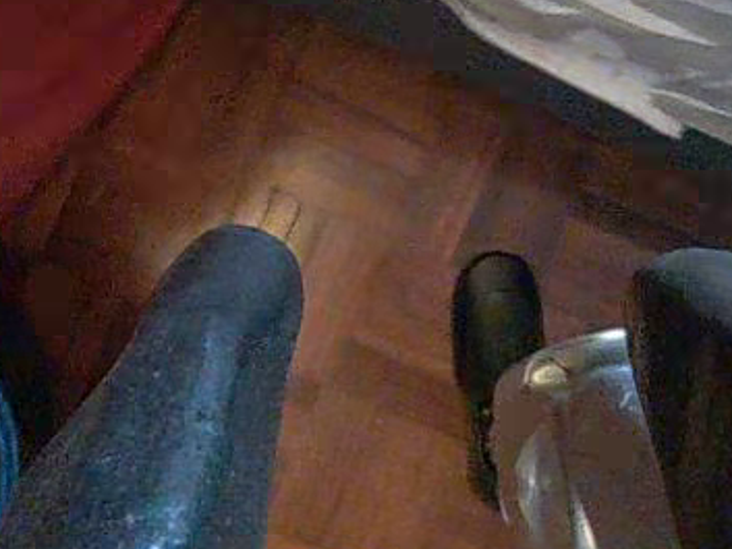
- In this image, which is closer: the point at (98, 146) or the point at (222, 303)?
= point at (222, 303)
- How do the point at (208, 419) and the point at (627, 46) compare, which is closer to the camera?
= point at (208, 419)
- Figure out the depth difference between the point at (424, 396) and the closer point at (666, 79)
Measure in millimeters. A rough figure will do.
= 255
- Where along the depth axis is the point at (206, 54), counting from the camera in millimeters? A rough figure will do.
= 673
- What is the true 3D distance from the point at (98, 146) to the point at (424, 396) in millimeters? A rough figure will do.
= 332
